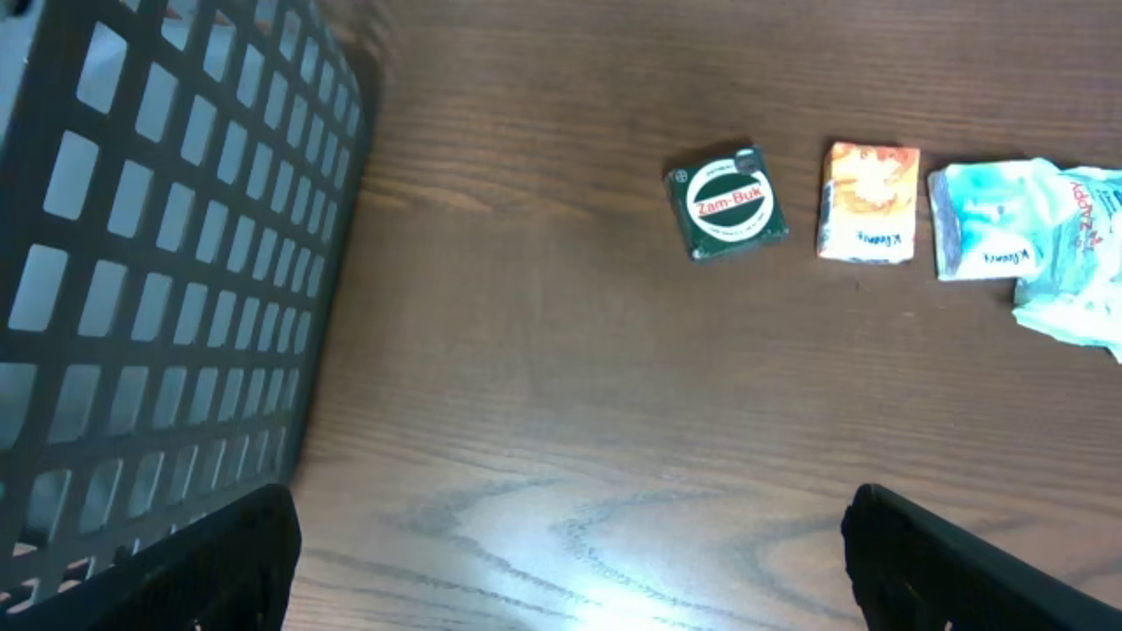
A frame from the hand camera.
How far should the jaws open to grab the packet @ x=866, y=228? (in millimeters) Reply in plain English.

56 millimetres or so.

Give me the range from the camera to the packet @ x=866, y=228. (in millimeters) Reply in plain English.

Around 362 millimetres.

